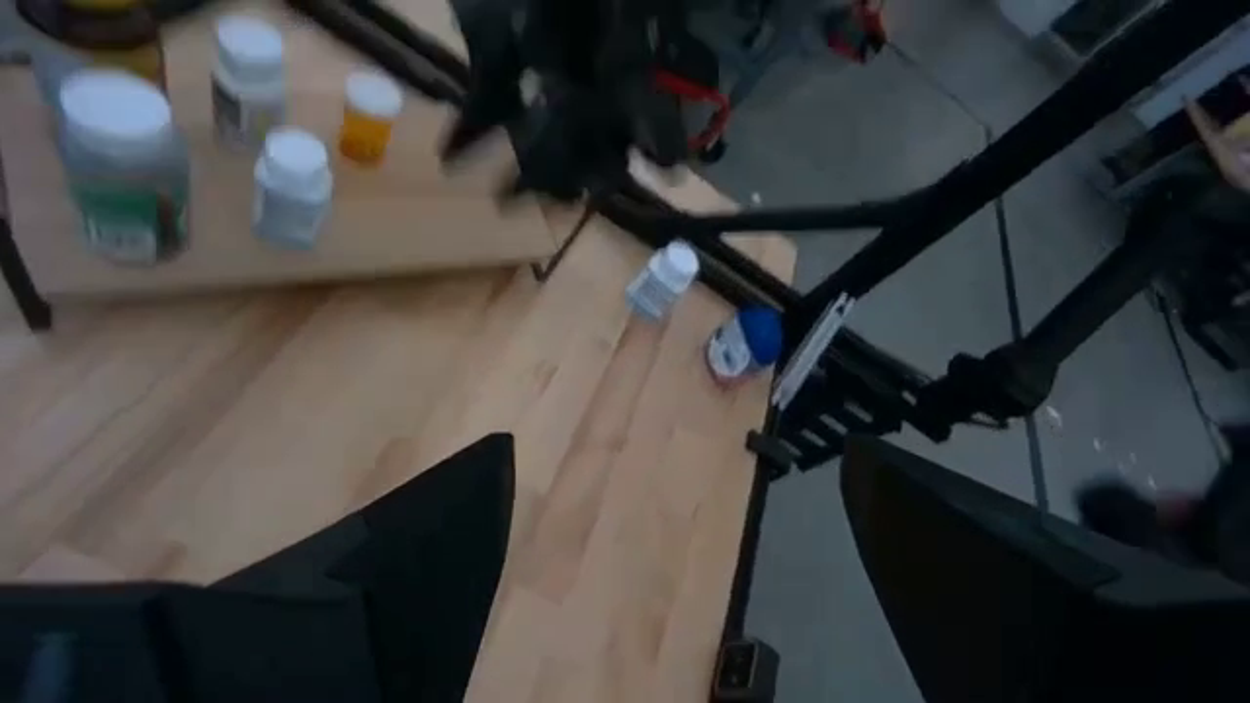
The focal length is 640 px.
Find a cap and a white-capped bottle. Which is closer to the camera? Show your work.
Cap: pixel (375, 96), depth ≈ 52.8 cm
White-capped bottle: pixel (293, 165), depth ≈ 43.8 cm
Comparison: 43.8 < 52.8
Answer: white-capped bottle
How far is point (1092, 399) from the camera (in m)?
3.249
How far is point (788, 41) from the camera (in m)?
3.528
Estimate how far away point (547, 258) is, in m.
0.635
